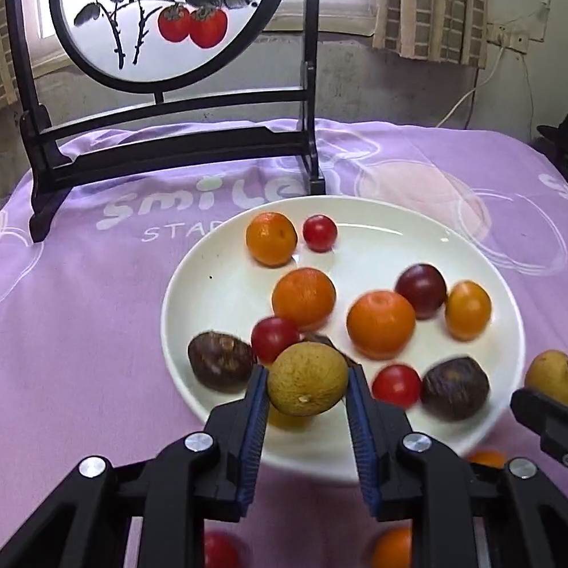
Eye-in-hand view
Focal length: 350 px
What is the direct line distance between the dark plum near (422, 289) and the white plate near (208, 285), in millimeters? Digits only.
161
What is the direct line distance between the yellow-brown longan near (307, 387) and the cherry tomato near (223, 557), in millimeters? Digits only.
113
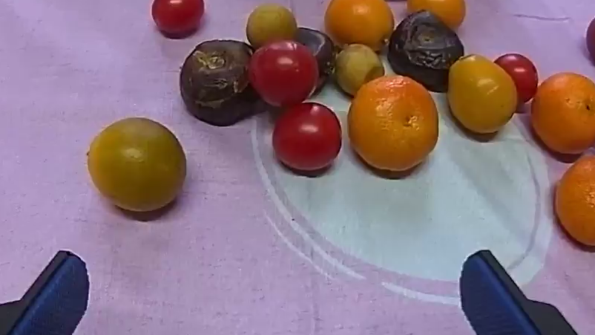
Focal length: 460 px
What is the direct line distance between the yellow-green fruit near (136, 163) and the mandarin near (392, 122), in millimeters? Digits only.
108
